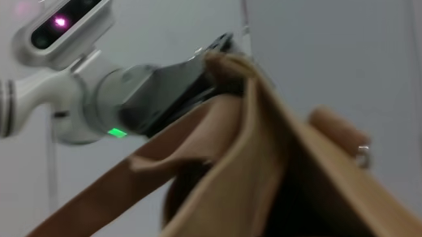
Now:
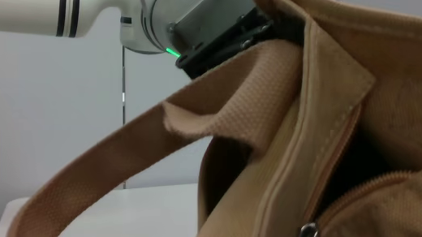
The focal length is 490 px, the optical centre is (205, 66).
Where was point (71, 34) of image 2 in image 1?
[6, 133]
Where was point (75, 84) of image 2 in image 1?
out of view
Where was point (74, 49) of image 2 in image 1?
out of view
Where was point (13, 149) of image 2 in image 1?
out of view
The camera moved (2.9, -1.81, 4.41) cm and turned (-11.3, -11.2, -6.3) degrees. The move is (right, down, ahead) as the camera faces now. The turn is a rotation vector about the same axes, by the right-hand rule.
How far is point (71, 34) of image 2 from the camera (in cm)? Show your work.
Same point in image 1: (6, 133)
Lens distortion: small
With the camera's turn undone = (6, 133) rotated by (11.3, 11.2, 6.3) degrees = (111, 19)
Shift in x = 111 - 71 = 40 px
Pixels from centre = 111 - 205 = -94 px
Depth = (focal length * move right - pixels from centre * move ahead) / shift = (490 * 2.9 - (-94) * 4.41) / 40 = (1421 - (-414.54)) / 40 = 1835.54 / 40 = 45.9 cm
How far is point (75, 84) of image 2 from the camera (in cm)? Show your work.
Same point in image 1: out of view, so can't triangulate
Estimated depth ≈ 84.3 cm
